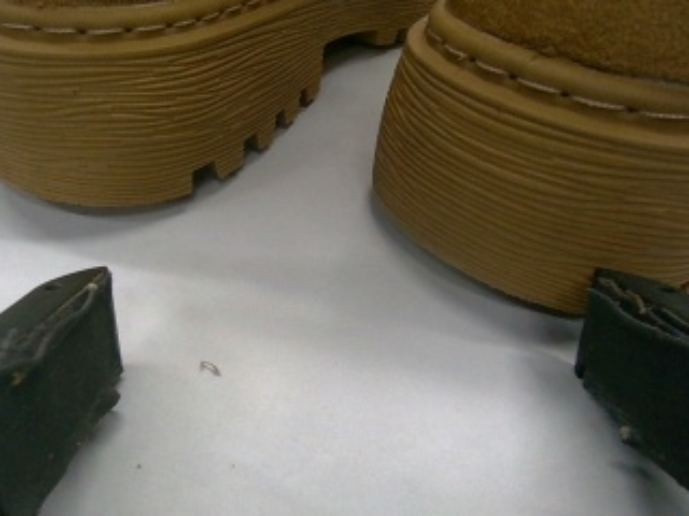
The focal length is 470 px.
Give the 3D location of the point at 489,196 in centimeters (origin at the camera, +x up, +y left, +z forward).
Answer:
(1.3, -2.9, 9.8)

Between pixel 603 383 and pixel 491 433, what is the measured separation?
0.91 inches

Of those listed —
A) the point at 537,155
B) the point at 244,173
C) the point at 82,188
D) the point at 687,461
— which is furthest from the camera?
the point at 244,173

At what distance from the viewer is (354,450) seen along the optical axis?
8.9 centimetres

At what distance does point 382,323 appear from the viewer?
110 millimetres

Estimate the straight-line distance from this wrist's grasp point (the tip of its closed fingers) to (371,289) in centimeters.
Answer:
0.8

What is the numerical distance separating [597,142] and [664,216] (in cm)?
2.1

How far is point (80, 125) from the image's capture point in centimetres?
10.2

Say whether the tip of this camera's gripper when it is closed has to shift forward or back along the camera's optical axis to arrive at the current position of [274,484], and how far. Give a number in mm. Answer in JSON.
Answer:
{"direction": "back", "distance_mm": 29}

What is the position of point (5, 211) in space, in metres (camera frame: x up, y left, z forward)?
(0.013, 0.096, 0.123)

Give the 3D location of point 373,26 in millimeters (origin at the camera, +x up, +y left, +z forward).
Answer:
(93, -11, 188)

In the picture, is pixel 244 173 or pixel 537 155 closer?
pixel 537 155

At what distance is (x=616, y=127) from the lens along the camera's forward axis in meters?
0.086

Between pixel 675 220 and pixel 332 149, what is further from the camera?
pixel 332 149

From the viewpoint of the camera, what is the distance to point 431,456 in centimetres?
9.0

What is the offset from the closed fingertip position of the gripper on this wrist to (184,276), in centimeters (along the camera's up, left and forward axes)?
(0.4, 3.9, 0.1)

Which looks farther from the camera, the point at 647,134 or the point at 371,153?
the point at 371,153

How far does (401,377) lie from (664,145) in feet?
0.210

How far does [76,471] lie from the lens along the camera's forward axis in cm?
8.0

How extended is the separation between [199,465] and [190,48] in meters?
0.089

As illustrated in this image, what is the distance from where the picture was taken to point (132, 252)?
0.385 ft

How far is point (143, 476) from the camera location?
82mm

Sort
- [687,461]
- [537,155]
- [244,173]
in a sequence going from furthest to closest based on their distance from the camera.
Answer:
1. [244,173]
2. [537,155]
3. [687,461]

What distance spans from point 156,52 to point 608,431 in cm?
12.2

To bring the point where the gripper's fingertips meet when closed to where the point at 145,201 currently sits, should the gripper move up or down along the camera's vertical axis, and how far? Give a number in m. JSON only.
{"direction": "up", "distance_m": 0.023}

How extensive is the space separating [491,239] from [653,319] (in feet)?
0.113

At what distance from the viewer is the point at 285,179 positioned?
0.143 metres
